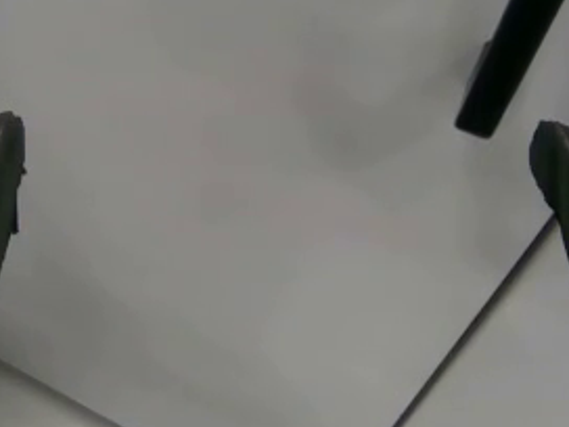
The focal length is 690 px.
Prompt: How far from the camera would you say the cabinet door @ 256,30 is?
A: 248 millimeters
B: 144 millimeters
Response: A: 248 millimeters

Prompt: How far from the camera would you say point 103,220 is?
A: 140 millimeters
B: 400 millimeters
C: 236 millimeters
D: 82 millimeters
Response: B: 400 millimeters

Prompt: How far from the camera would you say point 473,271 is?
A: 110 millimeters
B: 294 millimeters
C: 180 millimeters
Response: B: 294 millimeters

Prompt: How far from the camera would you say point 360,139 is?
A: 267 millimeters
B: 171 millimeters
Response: A: 267 millimeters

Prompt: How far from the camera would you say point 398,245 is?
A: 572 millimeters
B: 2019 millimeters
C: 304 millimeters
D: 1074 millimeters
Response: C: 304 millimeters

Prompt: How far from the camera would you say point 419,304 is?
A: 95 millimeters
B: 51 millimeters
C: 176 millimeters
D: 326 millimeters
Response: D: 326 millimeters

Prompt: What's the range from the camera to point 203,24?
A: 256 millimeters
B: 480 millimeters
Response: A: 256 millimeters

